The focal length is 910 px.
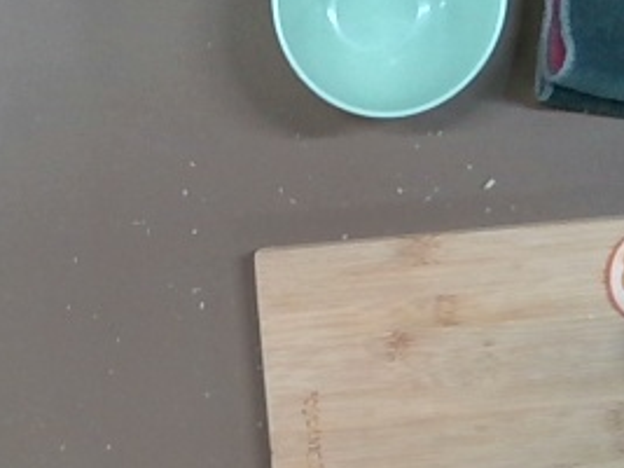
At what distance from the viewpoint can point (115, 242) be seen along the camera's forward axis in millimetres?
536

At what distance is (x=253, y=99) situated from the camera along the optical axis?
533mm

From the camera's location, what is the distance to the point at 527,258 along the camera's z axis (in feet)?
1.776

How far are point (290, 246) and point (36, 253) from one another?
15.3cm

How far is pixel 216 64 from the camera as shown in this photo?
0.529m

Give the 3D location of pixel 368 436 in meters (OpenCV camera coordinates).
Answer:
(0.034, 0.123, 0.547)

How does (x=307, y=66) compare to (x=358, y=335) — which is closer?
(x=307, y=66)

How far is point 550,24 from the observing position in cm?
52.2

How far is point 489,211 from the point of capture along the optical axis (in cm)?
55.0

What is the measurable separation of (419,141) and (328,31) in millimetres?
83

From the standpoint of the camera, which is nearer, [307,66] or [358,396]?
[307,66]

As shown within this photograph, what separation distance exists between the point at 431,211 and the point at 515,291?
6.8cm

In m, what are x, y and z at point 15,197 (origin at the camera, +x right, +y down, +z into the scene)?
(-0.177, -0.022, 0.529)

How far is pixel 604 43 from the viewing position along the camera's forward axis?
0.516 metres

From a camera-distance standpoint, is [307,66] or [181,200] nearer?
[307,66]

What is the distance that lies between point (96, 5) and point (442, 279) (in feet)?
0.833

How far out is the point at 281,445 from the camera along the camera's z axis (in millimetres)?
544

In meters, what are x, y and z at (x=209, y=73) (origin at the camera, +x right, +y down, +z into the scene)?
(-0.060, -0.091, 0.530)

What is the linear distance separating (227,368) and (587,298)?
217mm

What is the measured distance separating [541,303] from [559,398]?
6.1 cm

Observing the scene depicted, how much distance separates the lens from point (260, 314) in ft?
1.750
